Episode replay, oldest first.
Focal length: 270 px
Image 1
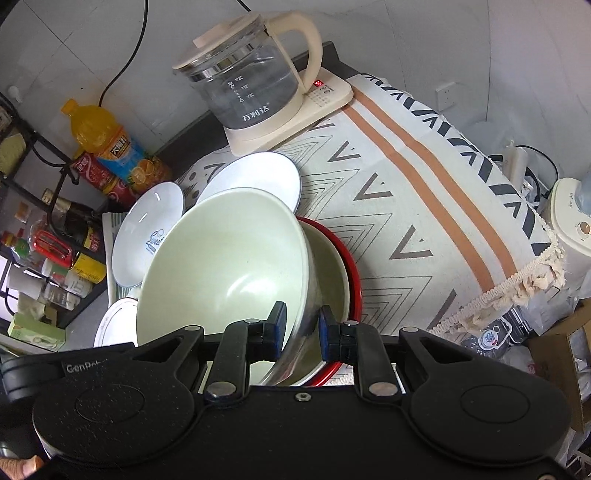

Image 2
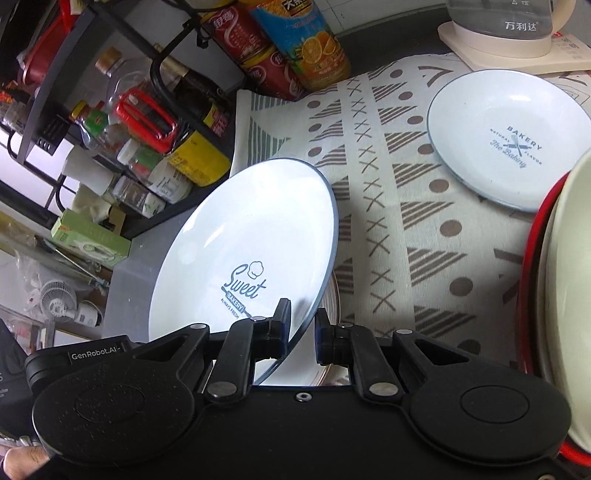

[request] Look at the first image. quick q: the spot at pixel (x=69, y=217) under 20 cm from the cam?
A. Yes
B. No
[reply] B
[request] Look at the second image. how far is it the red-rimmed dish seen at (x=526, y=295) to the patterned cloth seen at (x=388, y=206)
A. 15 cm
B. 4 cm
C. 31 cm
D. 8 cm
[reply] A
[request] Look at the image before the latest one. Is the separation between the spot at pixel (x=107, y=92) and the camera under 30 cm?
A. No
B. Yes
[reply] A
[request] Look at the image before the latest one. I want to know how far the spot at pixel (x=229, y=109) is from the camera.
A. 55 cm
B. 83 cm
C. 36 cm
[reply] C
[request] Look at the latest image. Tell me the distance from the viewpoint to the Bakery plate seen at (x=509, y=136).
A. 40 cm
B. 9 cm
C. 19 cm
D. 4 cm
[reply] C
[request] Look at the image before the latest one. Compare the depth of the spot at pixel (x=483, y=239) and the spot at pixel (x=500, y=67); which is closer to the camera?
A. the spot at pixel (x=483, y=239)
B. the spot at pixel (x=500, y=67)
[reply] A
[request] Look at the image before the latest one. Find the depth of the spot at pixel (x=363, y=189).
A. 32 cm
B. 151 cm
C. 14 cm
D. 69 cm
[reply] A
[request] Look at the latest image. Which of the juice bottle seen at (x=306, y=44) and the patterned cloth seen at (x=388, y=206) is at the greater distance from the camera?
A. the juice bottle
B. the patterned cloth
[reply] A
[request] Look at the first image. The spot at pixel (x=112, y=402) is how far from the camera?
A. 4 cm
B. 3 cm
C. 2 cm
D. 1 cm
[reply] A
